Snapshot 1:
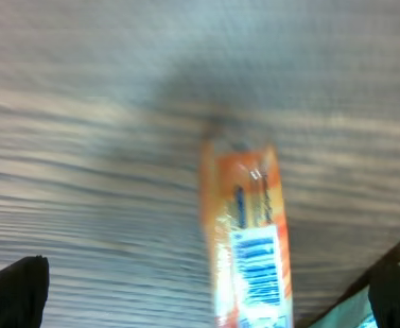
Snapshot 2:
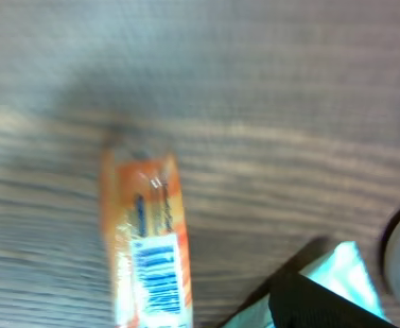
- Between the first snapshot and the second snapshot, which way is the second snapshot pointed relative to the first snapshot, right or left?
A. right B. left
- A. right
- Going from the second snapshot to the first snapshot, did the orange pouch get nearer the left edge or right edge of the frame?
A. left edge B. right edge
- B. right edge
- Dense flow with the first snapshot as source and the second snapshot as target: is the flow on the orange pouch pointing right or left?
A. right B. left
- B. left
